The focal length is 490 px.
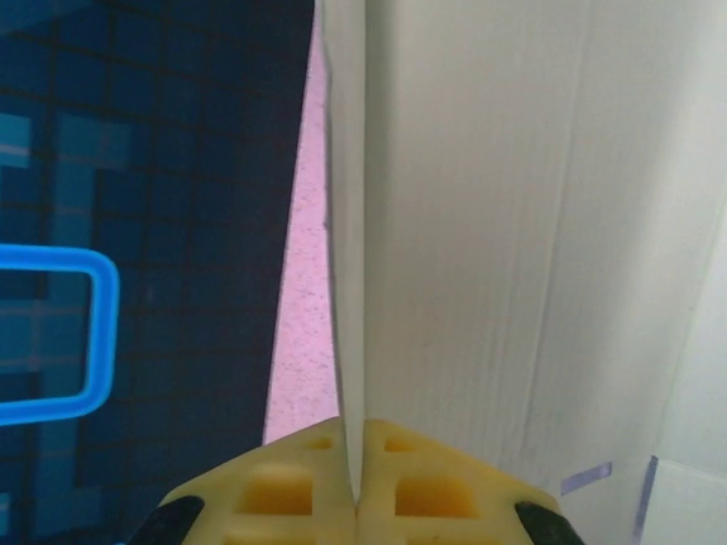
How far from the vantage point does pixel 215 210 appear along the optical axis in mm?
411

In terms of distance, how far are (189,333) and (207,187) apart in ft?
0.408

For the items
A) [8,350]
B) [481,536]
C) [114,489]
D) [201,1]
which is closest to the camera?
[481,536]

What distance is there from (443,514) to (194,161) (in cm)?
37.6

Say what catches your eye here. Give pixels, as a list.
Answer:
- sheet (479, 215)

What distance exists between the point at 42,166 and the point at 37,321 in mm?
112

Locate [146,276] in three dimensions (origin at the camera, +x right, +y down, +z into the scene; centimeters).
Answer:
(-17.4, 0.3, 38.9)

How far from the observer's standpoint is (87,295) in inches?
14.47

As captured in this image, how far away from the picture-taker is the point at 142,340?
39.7 centimetres

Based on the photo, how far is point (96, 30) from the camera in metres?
0.339

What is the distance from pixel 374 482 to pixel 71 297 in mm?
367

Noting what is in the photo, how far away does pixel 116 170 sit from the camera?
36.3 centimetres

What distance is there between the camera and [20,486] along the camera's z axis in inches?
14.39

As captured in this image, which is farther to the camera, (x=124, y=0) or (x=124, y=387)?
(x=124, y=387)

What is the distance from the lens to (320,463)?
0.240ft

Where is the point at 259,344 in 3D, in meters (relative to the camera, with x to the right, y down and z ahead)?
(-0.097, 0.067, 0.457)

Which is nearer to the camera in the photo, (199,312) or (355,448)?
(355,448)

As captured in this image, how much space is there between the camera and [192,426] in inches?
17.13
